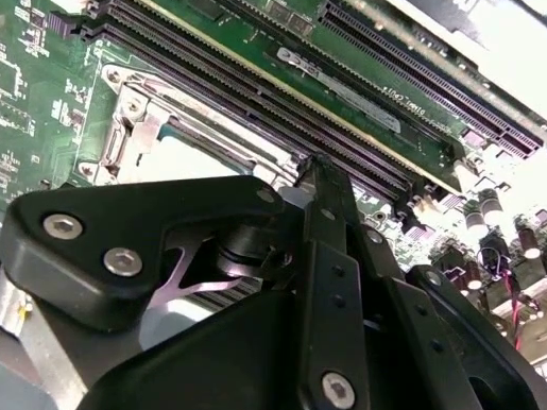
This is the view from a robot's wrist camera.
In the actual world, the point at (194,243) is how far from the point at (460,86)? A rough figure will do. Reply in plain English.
That's roughly 102 mm.
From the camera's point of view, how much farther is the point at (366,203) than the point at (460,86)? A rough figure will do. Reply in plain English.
About 48 mm.
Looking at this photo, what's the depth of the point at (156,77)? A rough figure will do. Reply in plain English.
Its depth is about 168 mm.
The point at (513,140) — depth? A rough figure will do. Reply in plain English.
It's roughly 145 mm from the lens.
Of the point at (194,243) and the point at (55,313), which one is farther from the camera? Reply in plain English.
The point at (194,243) is the farther one.
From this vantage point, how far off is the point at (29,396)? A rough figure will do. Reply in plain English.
Roughly 194 mm.
